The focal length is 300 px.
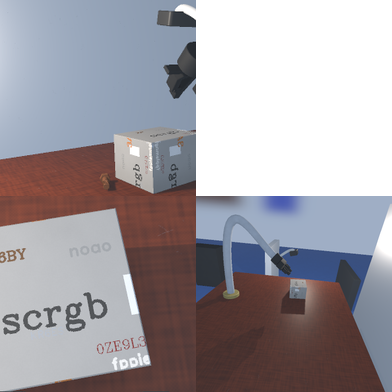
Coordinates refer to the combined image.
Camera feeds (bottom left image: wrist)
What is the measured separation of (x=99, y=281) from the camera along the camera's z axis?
183mm

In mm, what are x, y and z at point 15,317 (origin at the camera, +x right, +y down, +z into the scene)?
(-49, 14, 176)

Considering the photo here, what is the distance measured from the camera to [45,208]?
27.6cm

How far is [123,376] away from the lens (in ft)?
0.82

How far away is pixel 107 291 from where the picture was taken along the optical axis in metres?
0.18

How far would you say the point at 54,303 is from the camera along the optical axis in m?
0.18

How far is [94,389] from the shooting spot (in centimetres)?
24.7

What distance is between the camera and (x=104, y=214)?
192 millimetres

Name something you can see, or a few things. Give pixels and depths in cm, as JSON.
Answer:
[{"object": "box", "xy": [39, 305], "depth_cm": 17.8}]

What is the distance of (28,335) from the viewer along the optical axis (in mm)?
174
